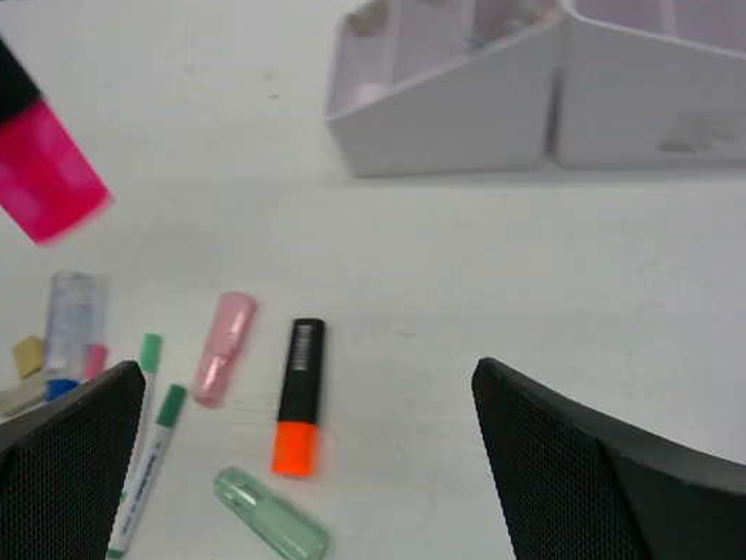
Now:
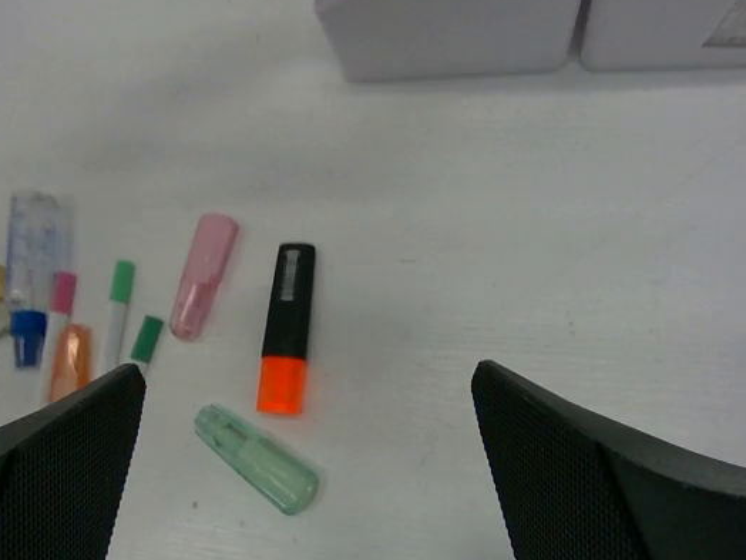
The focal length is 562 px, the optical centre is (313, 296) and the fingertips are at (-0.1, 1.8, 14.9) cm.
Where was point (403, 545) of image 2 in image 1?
out of view
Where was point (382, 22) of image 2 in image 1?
[383, 128]
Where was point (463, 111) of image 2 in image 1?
[454, 202]
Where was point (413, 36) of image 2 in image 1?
[410, 139]
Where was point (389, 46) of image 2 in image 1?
[389, 148]
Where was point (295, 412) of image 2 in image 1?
[307, 474]
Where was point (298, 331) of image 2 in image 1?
[310, 398]
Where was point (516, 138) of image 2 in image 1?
[500, 226]
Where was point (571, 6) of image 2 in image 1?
[541, 114]
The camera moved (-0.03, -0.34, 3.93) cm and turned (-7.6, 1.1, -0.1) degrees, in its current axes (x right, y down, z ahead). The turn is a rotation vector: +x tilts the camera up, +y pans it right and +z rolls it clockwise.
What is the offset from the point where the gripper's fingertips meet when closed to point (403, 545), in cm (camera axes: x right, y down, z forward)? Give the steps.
In image 1: out of view, so can't triangulate
Depth: about 29.7 cm
Right of the camera = (x - centre x) * depth / focal length = (403 - 313) * 29.7 / 562 = 4.8 cm
Down from the camera = (y - centre y) * depth / focal length = (545 - 296) * 29.7 / 562 = 13.2 cm
From the fingertips = (right, down, depth) - fingertips = (4.8, 13.2, 29.7) - (-0.1, 1.8, 14.9) = (4.9, 11.4, 14.8) cm
Would closing now pinch that exact spot? no
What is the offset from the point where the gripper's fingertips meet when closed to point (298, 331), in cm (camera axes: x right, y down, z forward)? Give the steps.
In image 1: (310, 398)
Lens distortion: small
Corrected for the turn = (310, 398) rotated by (7.6, -1.1, 0.1) degrees = (299, 322)
Shift in y = 322 - 331 = -9 px, too small to triangulate
Depth: about 33.0 cm
Right of the camera = (x - centre x) * depth / focal length = (298 - 313) * 33.0 / 562 = -0.9 cm
Down from the camera = (y - centre y) * depth / focal length = (331 - 296) * 33.0 / 562 = 2.1 cm
From the fingertips = (right, down, depth) - fingertips = (-0.9, 2.1, 33.0) - (-0.1, 1.8, 14.9) = (-0.8, 0.3, 18.1) cm
Would closing now pinch that exact spot? no
